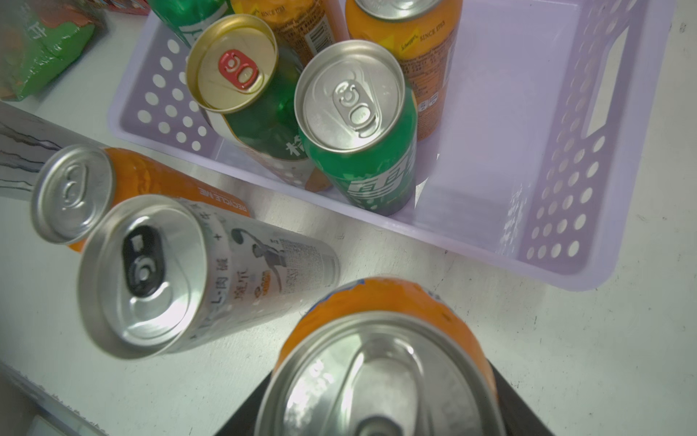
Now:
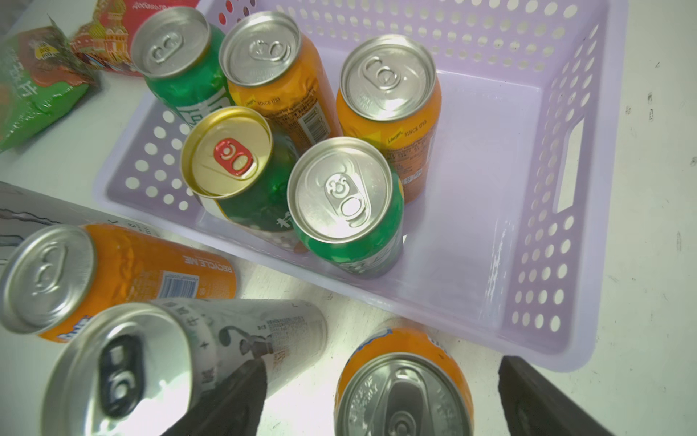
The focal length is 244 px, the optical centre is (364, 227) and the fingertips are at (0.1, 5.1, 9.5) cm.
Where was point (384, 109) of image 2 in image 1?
[398, 8]
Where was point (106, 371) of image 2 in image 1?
[130, 257]
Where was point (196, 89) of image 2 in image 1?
[197, 4]
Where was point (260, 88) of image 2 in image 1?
out of view
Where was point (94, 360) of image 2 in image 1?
[118, 247]
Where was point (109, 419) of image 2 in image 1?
[136, 297]
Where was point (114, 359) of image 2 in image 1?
[136, 247]
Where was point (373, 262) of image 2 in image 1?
[384, 187]
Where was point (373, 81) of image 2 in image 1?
out of view
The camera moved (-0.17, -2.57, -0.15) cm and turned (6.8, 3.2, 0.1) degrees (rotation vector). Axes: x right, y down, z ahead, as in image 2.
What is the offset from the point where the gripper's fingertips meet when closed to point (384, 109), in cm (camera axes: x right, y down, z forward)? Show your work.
Match in image 1: (398, 8)
Lens distortion: small, but non-square pixels can throw off triangulation
Estimated depth ≈ 13.4 cm
Right of the camera ≈ 1.1 cm
Down from the camera ≈ -6.1 cm
Offset = (right, down, depth) - fingertips = (1.1, -6.1, 13.4) - (0.1, 5.1, 9.5) = (1.0, -11.2, 3.9) cm
Is that point where the fingertips would close? no
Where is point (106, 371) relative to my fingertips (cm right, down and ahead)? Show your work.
Match in image 1: (130, 257)
Lens distortion: small, but non-square pixels can throw off triangulation
Estimated depth ≈ 8.4 cm
Right of the camera ≈ -8.9 cm
Down from the camera ≈ 4.6 cm
Offset = (right, down, depth) - fingertips = (-8.9, 4.6, 8.4) - (0.1, 5.1, 9.5) = (-9.0, -0.5, -1.1) cm
Is that point where the fingertips would close? no
